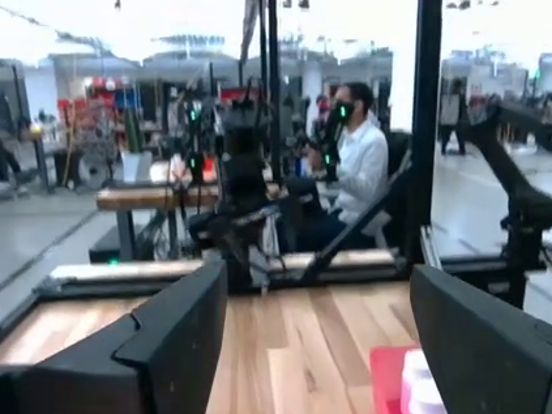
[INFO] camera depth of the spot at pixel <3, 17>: 4544 mm
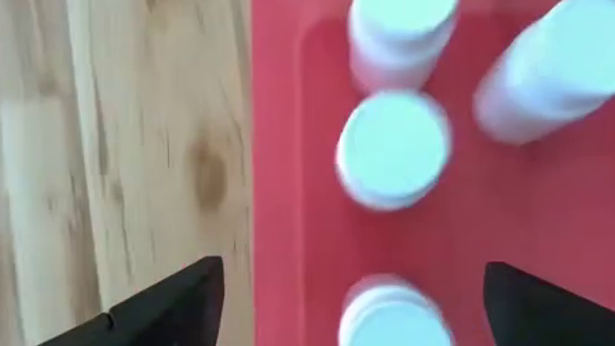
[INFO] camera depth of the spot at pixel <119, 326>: 68 mm
